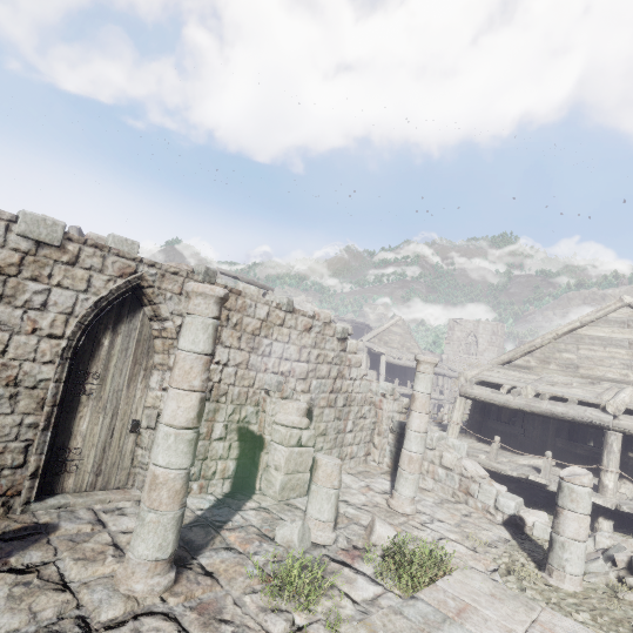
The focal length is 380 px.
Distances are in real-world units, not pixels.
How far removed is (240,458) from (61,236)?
6081mm

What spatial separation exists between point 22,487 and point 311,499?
4896mm

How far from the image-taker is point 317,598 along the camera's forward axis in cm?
555

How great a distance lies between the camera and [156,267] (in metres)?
7.25

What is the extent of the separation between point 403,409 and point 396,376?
770 inches

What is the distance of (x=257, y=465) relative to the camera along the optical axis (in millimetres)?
9175

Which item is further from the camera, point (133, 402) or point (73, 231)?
point (73, 231)

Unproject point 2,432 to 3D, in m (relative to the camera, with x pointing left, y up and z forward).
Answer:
(4.85, -1.80, 5.67)

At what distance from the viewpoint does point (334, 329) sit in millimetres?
11256

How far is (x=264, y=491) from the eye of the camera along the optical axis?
9.09m

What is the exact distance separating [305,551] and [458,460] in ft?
22.3

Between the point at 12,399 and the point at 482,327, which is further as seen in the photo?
the point at 482,327

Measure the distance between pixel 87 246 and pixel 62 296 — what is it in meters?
0.96

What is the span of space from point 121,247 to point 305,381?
588 centimetres

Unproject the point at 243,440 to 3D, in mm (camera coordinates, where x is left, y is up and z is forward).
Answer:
(1762, -2971, 9067)

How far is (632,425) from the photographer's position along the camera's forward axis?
11147 mm

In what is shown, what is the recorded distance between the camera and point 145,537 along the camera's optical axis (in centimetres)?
479

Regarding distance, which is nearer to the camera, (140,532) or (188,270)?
(140,532)

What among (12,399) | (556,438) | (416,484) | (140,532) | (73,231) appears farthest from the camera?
(73,231)

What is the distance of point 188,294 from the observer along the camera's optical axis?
17.4 feet

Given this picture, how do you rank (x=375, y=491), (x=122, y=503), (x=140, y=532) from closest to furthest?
1. (x=140, y=532)
2. (x=122, y=503)
3. (x=375, y=491)

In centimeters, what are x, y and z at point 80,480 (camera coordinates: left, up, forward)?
(429, -297, 676)

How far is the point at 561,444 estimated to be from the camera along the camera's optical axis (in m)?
13.8
